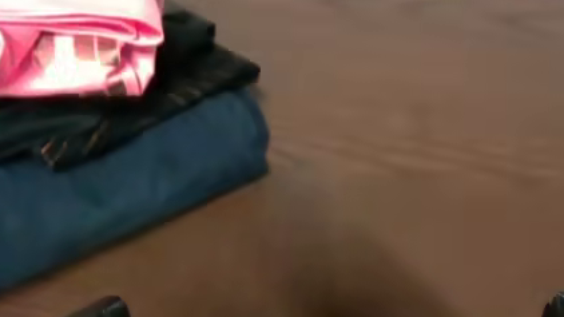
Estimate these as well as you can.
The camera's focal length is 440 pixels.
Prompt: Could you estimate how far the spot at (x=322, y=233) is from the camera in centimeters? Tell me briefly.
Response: About 27.0 centimetres.

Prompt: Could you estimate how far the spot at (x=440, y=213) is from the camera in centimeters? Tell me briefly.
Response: About 27.6 centimetres.

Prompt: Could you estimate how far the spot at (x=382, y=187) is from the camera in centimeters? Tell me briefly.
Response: About 29.2 centimetres.

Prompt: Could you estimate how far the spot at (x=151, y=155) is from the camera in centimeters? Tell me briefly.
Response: About 25.8 centimetres.

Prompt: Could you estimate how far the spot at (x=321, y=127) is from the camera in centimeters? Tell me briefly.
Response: About 33.6 centimetres.

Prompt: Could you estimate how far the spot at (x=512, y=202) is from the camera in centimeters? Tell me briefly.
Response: About 27.9 centimetres.

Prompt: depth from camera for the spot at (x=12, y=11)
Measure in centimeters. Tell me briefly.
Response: Somewhere near 21.0 centimetres.

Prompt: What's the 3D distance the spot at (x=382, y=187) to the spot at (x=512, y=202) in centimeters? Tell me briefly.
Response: About 9.0 centimetres apart.

